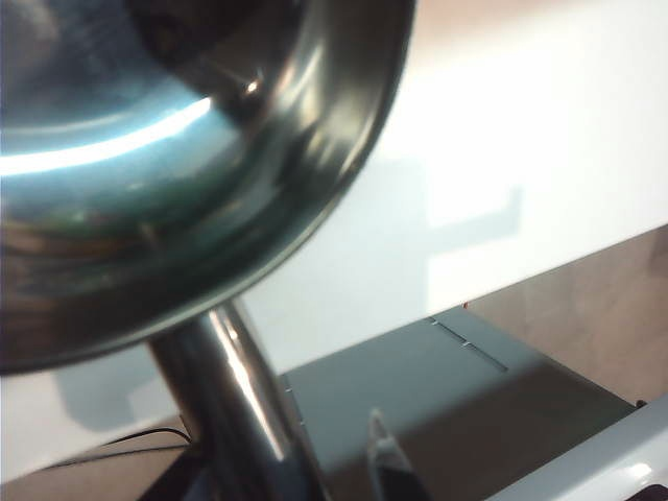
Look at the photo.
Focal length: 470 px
Prompt: If you measured straight from the surface at (538, 157) to the handle at pixel (235, 408) with a ruler, what would you get, in cm? Use a full sentence.
Response: The handle at pixel (235, 408) lies at a distance from the surface at (538, 157) of about 13.4 centimetres.

Prompt: How far from the camera would you say the handle at pixel (235, 408) is, in cm? Use a full sentence.
Response: The depth of the handle at pixel (235, 408) is 8.8 centimetres.

Prompt: the camera and the surface at (65, 402) more than 7.3 centimetres apart? Reply YES or NO.
Response: YES

Prompt: At what distance from the camera does the surface at (543, 70) appear, in cm? Use a full sentence.
Response: The camera sees the surface at (543, 70) at a depth of 15.4 centimetres.

Prompt: how far is it the surface at (65, 402) to the surface at (53, 200)
Give it in cm. Use a full sentence.
Response: The Euclidean distance from the surface at (65, 402) to the surface at (53, 200) measures 6.1 centimetres.

Prompt: What distance is the surface at (53, 200) from the camera at, in cm? Use a full sentence.
Response: From where the picture was taken, the surface at (53, 200) is about 10.4 centimetres away.

